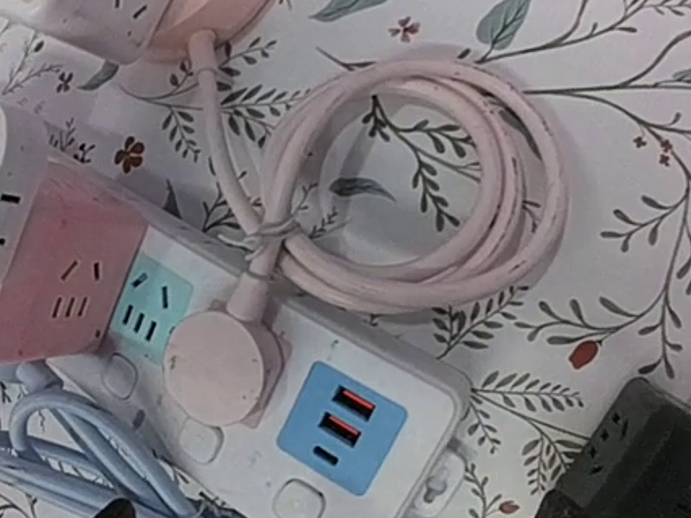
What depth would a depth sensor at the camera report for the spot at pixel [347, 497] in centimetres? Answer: 16.6 centimeters.
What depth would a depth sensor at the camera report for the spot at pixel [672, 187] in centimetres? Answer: 16.6 centimeters.
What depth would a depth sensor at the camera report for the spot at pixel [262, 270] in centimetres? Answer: 16.6 centimeters.
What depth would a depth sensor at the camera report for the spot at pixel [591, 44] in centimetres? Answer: 17.6 centimeters.
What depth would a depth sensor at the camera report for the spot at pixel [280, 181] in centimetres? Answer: 17.5 centimeters.
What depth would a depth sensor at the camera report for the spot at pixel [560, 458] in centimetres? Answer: 17.4 centimeters.
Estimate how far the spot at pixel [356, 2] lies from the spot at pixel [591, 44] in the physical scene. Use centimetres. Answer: 9.2 centimeters.
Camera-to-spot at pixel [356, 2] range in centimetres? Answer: 20.4 centimeters.
